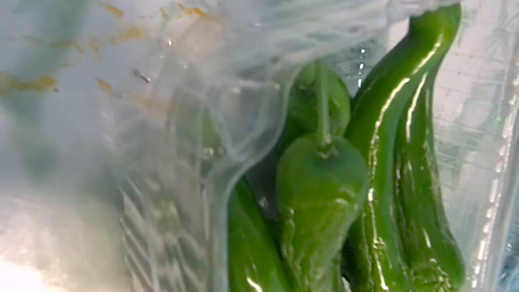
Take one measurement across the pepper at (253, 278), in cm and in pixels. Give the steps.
True span ≈ 1.8 cm
Edge pixels: (229, 282), (287, 273)
Apparent span = √((287 - 229)² + (282 - 273)²) = 59 px
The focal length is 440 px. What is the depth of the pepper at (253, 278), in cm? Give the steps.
Distance = focal length · true span / apparent span = 440 · 1.8 / 59 = 13.4 cm
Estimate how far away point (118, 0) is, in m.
0.107
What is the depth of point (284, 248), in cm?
13.1
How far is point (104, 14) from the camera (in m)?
0.106
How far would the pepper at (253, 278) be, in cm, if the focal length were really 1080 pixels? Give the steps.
Distance = focal length · true span / apparent span = 1080 · 1.8 / 59 = 32.9 cm
